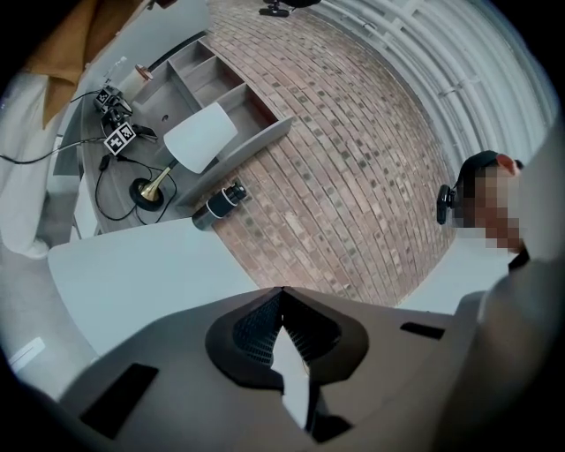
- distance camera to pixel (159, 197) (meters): 0.369
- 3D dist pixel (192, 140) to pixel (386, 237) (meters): 0.945
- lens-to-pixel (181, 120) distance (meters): 0.494
